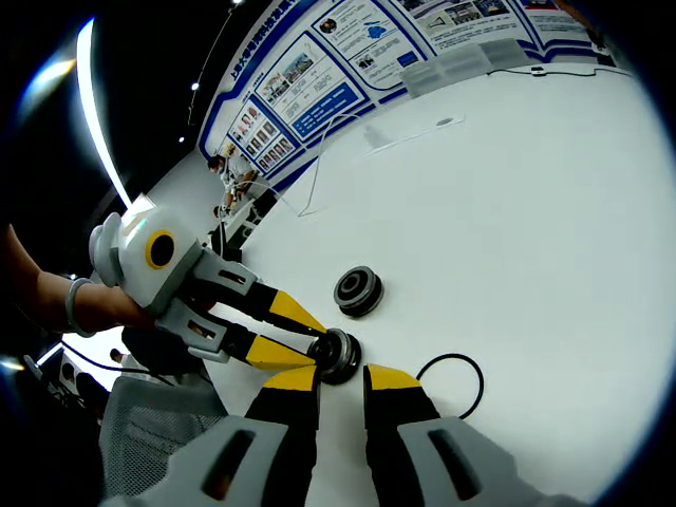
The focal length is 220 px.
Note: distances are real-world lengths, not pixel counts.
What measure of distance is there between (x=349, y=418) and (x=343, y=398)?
0.67 inches

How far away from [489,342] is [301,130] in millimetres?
2927

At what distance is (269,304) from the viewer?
16.1cm

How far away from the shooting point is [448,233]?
18.3cm

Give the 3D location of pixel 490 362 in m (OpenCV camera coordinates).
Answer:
(0.083, 0.057, 0.095)

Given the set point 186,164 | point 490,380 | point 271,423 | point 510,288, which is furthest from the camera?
point 186,164

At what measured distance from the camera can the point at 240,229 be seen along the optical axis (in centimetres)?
207.9

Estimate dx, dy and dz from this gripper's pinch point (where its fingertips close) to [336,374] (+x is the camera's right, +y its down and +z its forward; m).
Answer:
(-0.008, 0.018, 0.017)

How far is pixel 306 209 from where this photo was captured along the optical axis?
0.504 metres

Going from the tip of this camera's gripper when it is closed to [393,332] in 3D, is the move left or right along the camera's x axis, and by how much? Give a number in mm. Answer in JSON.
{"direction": "right", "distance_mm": 34}

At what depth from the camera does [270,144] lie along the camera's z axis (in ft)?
9.115

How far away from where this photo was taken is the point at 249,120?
2.528 m

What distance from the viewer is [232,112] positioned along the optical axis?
246.3 centimetres

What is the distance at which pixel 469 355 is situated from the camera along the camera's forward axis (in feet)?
0.353

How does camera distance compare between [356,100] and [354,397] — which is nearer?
[354,397]

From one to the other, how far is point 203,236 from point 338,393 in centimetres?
434.4

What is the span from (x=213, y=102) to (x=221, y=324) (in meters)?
3.859

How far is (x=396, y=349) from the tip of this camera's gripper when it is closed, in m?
0.039

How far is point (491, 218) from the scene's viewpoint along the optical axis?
15.9 cm

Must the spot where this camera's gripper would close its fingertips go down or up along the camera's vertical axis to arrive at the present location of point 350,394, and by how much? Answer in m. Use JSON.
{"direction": "down", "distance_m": 0.034}

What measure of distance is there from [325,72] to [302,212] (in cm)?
212.0

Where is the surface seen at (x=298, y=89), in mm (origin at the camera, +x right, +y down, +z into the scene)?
(-487, -1917, 1911)

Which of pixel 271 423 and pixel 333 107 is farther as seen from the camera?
pixel 333 107

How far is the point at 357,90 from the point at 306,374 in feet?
7.872

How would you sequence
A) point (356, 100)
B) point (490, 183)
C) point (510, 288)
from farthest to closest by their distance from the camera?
point (356, 100), point (490, 183), point (510, 288)

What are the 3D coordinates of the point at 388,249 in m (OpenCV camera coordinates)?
(0.047, -0.012, 0.223)

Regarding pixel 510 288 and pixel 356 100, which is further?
pixel 356 100
